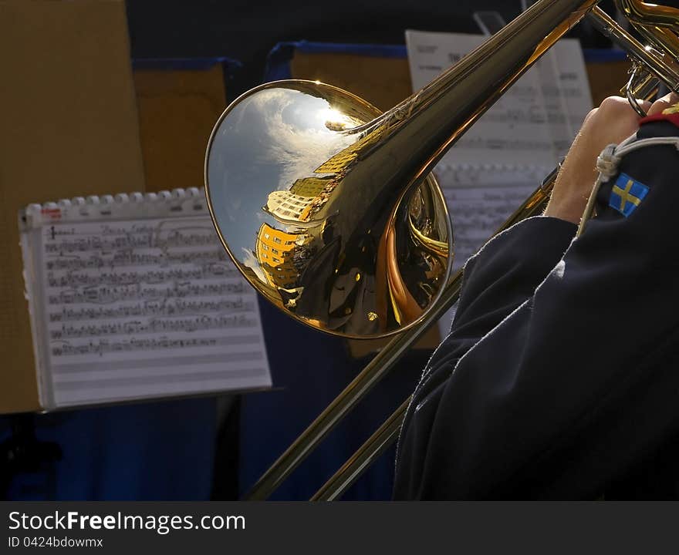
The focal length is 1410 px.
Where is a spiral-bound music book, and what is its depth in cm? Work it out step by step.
Location: (135, 301)
Edge pixels: (21, 246), (267, 364)
Apparent size = sqrt((267 - 21)**2 + (364 - 246)**2) = 273 px
Actual size ~ 30.4 cm
Depth = focal length * actual size / apparent size = 1410 * 30.4 / 273 = 157.0 cm
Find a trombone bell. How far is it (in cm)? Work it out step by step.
Location: (325, 210)
Edge pixels: (235, 102), (418, 319)
Apparent size = sqrt((418 - 235)**2 + (319 - 102)**2) = 284 px
Actual size ~ 22.6 cm
Depth = focal length * actual size / apparent size = 1410 * 22.6 / 284 = 112.2 cm
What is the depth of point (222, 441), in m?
1.70
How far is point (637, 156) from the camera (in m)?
0.96
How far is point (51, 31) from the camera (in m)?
1.64
